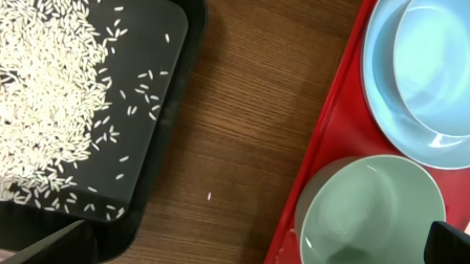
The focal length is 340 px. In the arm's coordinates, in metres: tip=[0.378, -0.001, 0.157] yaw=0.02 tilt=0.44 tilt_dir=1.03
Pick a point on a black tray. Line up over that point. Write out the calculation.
Black tray: pixel (3, 225)
Where the gripper would land: (208, 143)
Error right in the picture ~ -0.129 m
Error up in the picture ~ -0.044 m
Picture right, in the arm's axes = (cos(yaw), sin(yaw)) = (cos(0.02), sin(0.02)) = (1.000, 0.020)
Picture up, in the arm's axes = (-sin(yaw), cos(yaw)) = (-0.020, 1.000)
Move = error right * picture right + error up * picture up = -0.129 * (1.000, 0.020) + (-0.044) * (-0.020, 1.000) = (-0.128, -0.047) m
Target = tip + move = (0.378, -0.001) + (-0.128, -0.047) = (0.250, -0.048) m
Length of the move = sqrt((-0.128)**2 + (-0.047)**2) = 0.136 m
Lined up before moving (within 0.02 m)? 0.136 >= 0.02, so no
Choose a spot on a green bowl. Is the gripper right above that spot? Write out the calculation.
Green bowl: pixel (369, 206)
Where the gripper would land: (208, 143)
Error right in the picture ~ 0.137 m
Error up in the picture ~ -0.059 m
Picture right, in the arm's axes = (cos(yaw), sin(yaw)) = (cos(0.02), sin(0.02)) = (1.000, 0.020)
Picture up, in the arm's axes = (-sin(yaw), cos(yaw)) = (-0.020, 1.000)
Move = error right * picture right + error up * picture up = 0.137 * (1.000, 0.020) + (-0.059) * (-0.020, 1.000) = (0.138, -0.056) m
Target = tip + move = (0.378, -0.001) + (0.138, -0.056) = (0.516, -0.057) m
Length of the move = sqrt(0.138**2 + (-0.056)**2) = 0.149 m
Lined up (within 0.02 m)? 0.149 >= 0.02, so no
